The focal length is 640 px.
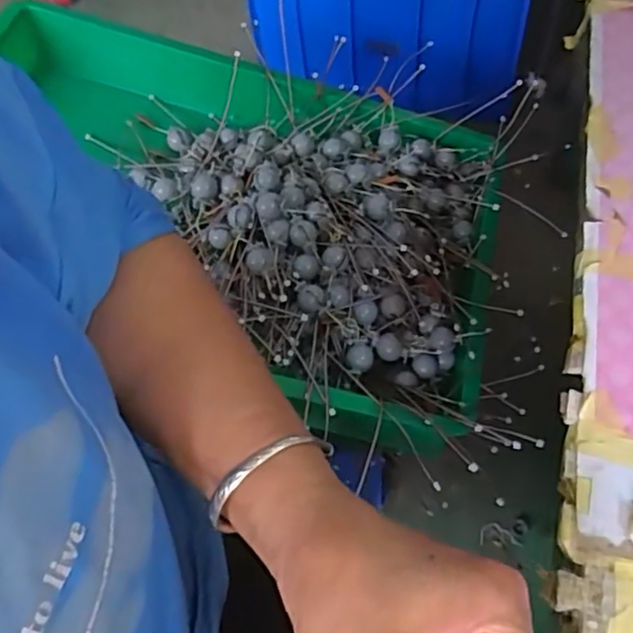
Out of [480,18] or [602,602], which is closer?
[602,602]

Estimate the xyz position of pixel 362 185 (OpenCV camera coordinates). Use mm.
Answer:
(47, -132, 633)

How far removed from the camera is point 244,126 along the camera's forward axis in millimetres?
755

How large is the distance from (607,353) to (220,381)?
0.653 feet

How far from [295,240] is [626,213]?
311mm

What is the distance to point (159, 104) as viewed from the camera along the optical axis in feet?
2.499

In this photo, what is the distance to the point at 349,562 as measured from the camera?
0.243m

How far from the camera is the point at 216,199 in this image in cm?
65.5

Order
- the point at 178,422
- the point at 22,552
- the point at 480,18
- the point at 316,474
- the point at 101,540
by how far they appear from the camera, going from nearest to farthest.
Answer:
the point at 22,552 < the point at 101,540 < the point at 316,474 < the point at 178,422 < the point at 480,18

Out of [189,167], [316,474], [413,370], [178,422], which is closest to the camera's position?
[316,474]

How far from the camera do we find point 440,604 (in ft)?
0.759

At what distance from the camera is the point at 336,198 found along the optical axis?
0.640 m

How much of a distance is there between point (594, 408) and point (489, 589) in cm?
12.4

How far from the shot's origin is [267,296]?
579 millimetres

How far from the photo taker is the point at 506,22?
1128mm

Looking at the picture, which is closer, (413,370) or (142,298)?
(142,298)

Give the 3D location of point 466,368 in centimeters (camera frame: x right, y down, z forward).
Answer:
(13.3, 4.6, 55.5)

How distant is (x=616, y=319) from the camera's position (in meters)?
0.332

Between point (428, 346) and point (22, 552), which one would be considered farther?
point (428, 346)

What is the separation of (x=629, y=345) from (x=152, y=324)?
0.249 metres

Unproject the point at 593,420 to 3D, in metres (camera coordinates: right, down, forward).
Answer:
(0.140, 0.053, 0.310)

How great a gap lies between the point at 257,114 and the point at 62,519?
586 mm

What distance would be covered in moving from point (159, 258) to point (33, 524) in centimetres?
16.9
